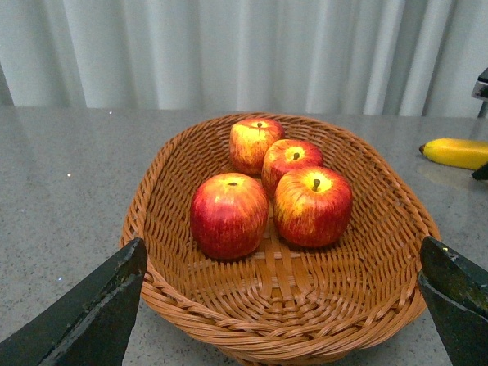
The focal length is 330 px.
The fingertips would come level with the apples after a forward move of 14 cm.
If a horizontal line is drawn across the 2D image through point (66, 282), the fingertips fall above it.
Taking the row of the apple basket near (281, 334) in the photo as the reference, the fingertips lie above it.
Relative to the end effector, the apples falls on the right.
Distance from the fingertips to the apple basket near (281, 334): 9 cm.
